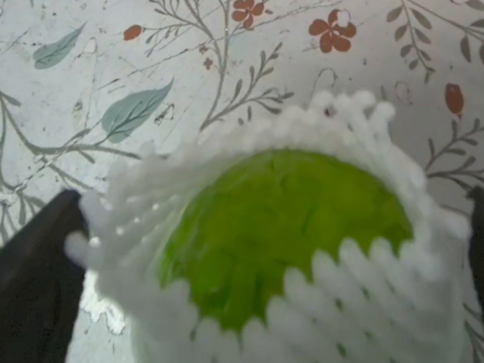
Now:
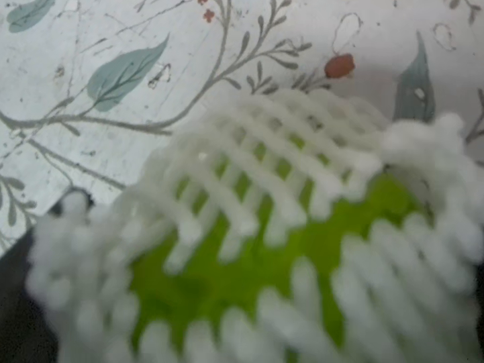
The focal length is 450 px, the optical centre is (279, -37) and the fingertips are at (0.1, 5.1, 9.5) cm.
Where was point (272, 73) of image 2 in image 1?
[260, 116]
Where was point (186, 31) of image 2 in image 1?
[188, 76]
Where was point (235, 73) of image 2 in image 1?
[228, 115]
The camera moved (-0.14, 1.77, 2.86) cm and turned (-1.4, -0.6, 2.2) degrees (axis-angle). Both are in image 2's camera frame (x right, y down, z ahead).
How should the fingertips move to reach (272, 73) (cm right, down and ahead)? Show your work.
Same point in image 1: (260, 116)
Lens distortion: small, but non-square pixels can throw off triangulation
Depth: about 14.4 cm
Right of the camera: about -0.2 cm
Down from the camera: about 3.3 cm
From the fingertips = (right, down, depth) - fingertips = (-0.2, 3.3, 14.4) - (0.1, 5.1, 9.5) = (-0.3, -1.8, 4.9) cm
Would the fingertips close on that exact spot? no
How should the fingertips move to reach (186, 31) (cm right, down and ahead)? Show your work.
Same point in image 1: (188, 76)
Lens distortion: small, but non-square pixels can throw off triangulation
Depth: about 15.4 cm
Right of the camera = (x - centre x) * depth / focal length = (186 - 279) * 15.4 / 450 = -3.2 cm
Down from the camera = (y - centre y) * depth / focal length = (31 - (-37)) * 15.4 / 450 = 2.3 cm
From the fingertips = (right, down, depth) - fingertips = (-3.2, 2.3, 15.4) - (0.1, 5.1, 9.5) = (-3.3, -2.8, 5.9) cm
Would the fingertips close on that exact spot? no
